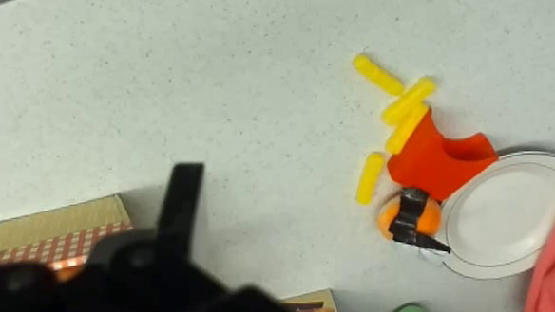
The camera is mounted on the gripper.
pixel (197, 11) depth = 52 centimetres
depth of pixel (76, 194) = 59 centimetres
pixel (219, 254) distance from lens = 66 centimetres
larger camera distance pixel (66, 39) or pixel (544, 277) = pixel (544, 277)
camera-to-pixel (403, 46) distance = 57 centimetres
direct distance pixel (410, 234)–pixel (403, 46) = 17 centimetres
